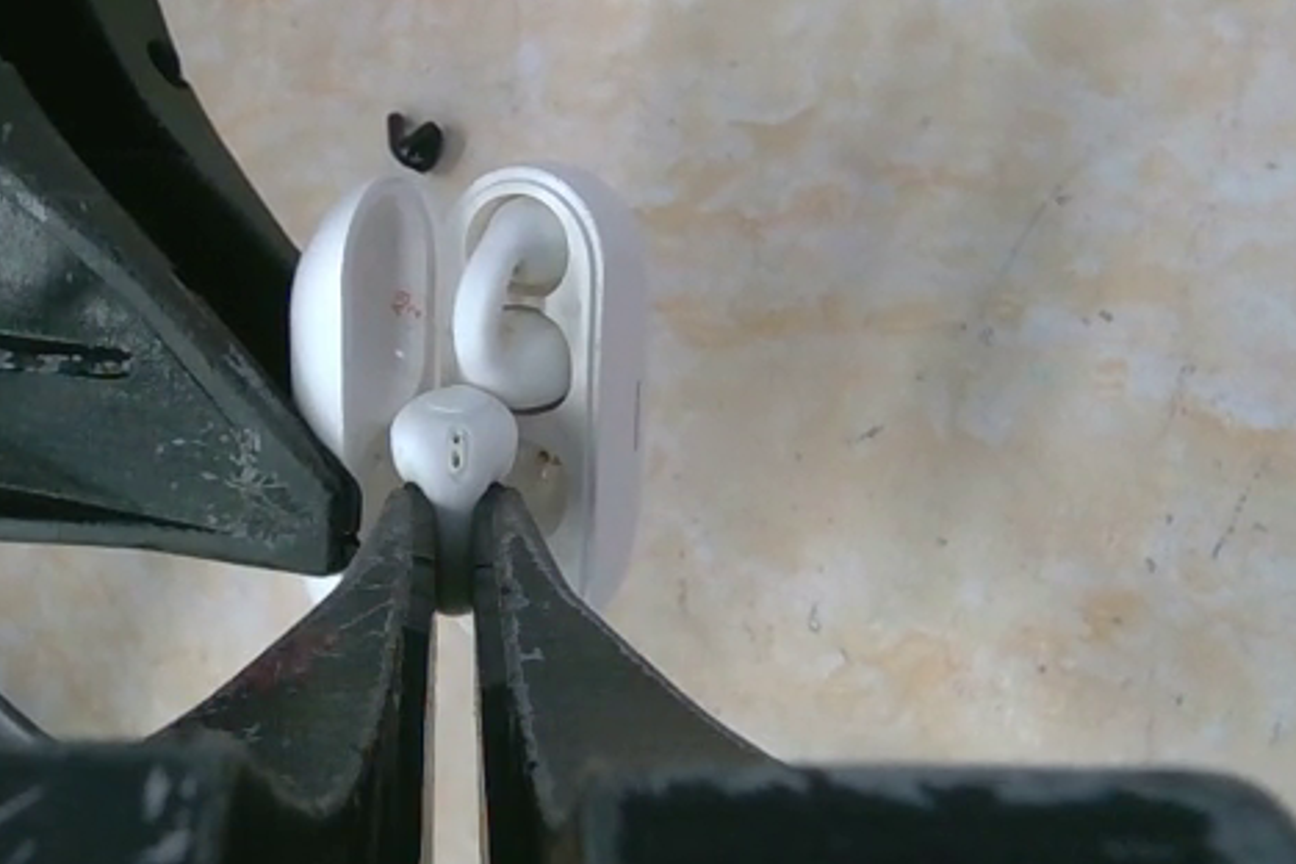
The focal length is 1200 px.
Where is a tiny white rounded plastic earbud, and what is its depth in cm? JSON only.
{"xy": [450, 430], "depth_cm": 14.1}
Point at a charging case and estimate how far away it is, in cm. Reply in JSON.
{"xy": [386, 250], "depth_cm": 15.0}
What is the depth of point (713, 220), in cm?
35.9
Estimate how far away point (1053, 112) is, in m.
0.308
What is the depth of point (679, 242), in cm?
36.3
